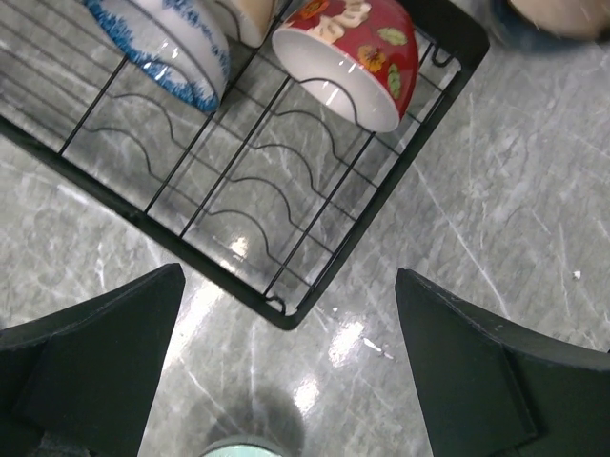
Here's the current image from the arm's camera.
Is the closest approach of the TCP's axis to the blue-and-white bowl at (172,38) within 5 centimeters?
No.
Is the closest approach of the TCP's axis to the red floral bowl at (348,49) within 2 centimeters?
No.
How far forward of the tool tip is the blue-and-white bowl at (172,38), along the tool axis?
16.0 centimeters.
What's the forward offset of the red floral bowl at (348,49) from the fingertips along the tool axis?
15.1 centimeters.
